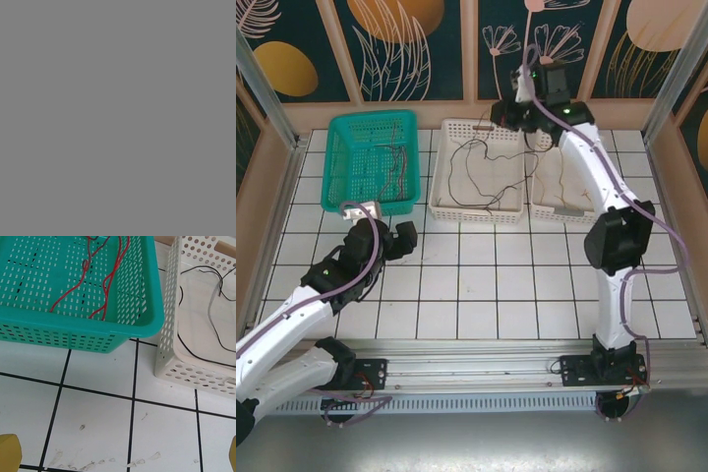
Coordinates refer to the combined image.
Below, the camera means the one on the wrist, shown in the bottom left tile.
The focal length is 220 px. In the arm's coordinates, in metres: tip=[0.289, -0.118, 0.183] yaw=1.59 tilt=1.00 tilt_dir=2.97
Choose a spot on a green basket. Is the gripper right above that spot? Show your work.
Green basket: pixel (58, 317)
Going straight down, the gripper lands at: (79, 471)
Offset right in the picture ≈ -0.044 m
Offset up in the picture ≈ 0.123 m
Picture right, in the arm's axes = (cos(yaw), sin(yaw)) = (cos(1.59), sin(1.59)) = (-0.019, 1.000)
Picture up, in the arm's axes = (-sin(yaw), cos(yaw)) = (-1.000, -0.019)
Move = offset right × picture right + offset up × picture up = -0.044 × (-0.019, 1.000) + 0.123 × (-1.000, -0.019) = (-0.122, -0.046) m
New position = tip + move = (0.289, -0.118) + (-0.122, -0.046) = (0.167, -0.164) m
Distance to move = √((-0.122)² + (-0.046)²) = 0.130 m
Lined up (within 0.02 m)? 0.130 ≥ 0.02, so no
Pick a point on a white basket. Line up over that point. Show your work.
White basket: pixel (188, 372)
Going straight down, the gripper lands at: (79, 471)
Offset right in the picture ≈ 0.125 m
Offset up in the picture ≈ 0.119 m
Picture right, in the arm's axes = (cos(yaw), sin(yaw)) = (cos(1.59), sin(1.59)) = (-0.019, 1.000)
Picture up, in the arm's axes = (-sin(yaw), cos(yaw)) = (-1.000, -0.019)
Move = offset right × picture right + offset up × picture up = 0.125 × (-0.019, 1.000) + 0.119 × (-1.000, -0.019) = (-0.121, 0.123) m
New position = tip + move = (0.289, -0.118) + (-0.121, 0.123) = (0.168, 0.005) m
Distance to move = √((-0.121)² + 0.123²) = 0.173 m
Lined up to begin with (within 0.02 m)? 0.173 ≥ 0.02, so no
